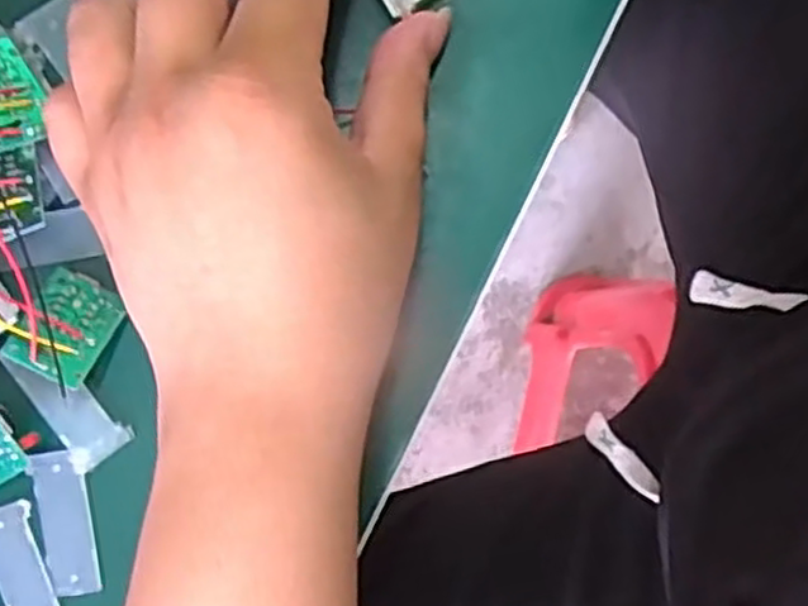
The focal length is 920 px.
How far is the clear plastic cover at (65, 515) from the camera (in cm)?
30.5
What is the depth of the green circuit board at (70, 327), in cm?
29.0
